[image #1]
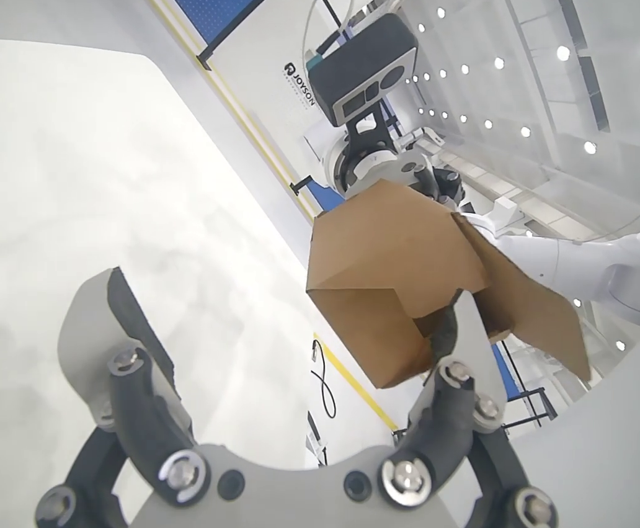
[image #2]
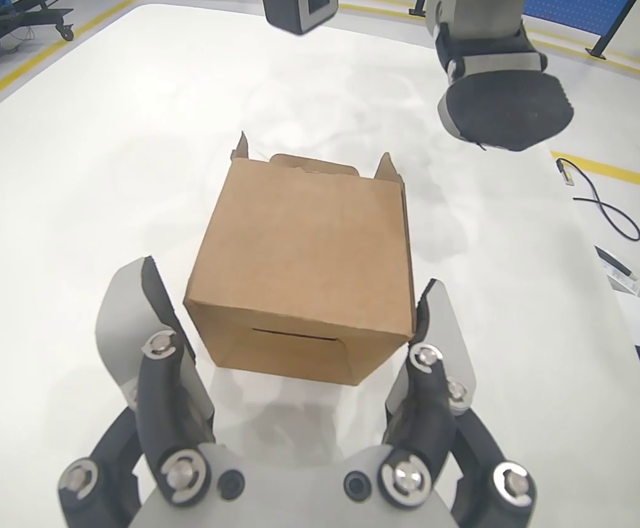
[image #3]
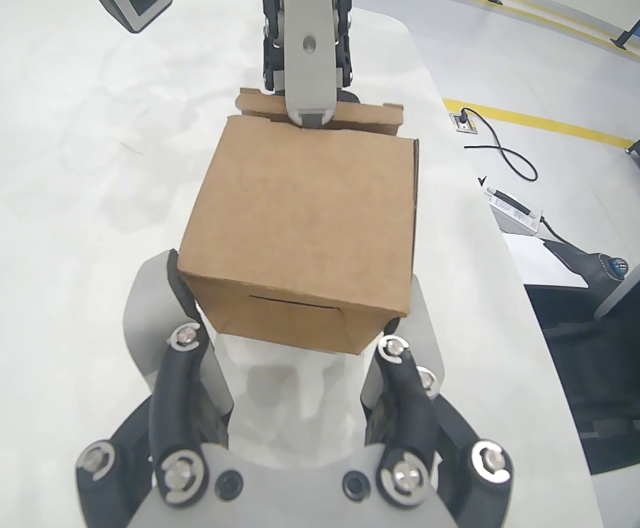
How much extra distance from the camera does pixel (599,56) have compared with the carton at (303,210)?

91.5 in

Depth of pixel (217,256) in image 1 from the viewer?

17.2 in

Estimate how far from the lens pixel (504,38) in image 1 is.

172.5 in

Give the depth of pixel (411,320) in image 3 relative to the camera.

3.9 in

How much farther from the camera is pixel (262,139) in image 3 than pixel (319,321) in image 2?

0.8 in

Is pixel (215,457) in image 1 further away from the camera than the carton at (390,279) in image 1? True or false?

false

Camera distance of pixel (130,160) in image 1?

14.2 in

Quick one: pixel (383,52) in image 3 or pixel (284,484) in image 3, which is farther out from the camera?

pixel (383,52) in image 3

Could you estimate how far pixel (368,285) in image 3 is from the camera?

3.8 in

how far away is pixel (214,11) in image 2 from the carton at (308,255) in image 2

21.5 in

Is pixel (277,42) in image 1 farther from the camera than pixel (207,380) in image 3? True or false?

true

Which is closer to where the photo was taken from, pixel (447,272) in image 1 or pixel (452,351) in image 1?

pixel (452,351) in image 1

